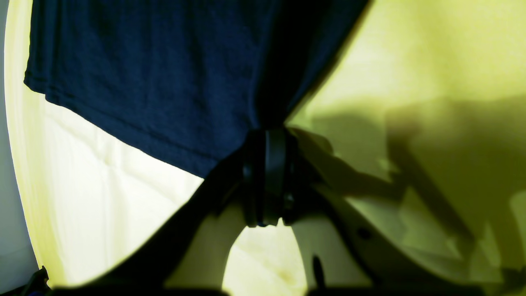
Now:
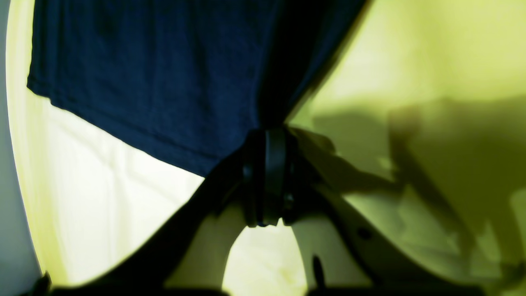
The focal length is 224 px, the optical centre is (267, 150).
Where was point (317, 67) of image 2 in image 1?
[321, 68]
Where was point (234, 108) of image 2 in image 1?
[235, 108]
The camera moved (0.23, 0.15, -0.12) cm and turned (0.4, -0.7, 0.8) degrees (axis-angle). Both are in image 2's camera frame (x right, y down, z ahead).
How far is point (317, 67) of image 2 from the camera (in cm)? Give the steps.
In image 1: (321, 68)
Lens distortion: small
Corrected for the turn = (321, 68) rotated by (-0.4, 0.7, -0.8) degrees = (323, 69)
Parallax in x = 323 − 317 = 6 px, too small to triangulate
Depth ≈ 10.6 cm
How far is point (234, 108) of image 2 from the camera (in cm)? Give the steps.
In image 1: (235, 108)
Lens distortion: small
Corrected for the turn = (235, 108) rotated by (-0.4, 0.7, -0.8) degrees = (237, 110)
Parallax in x = 237 − 234 = 3 px, too small to triangulate
Depth ≈ 13.7 cm
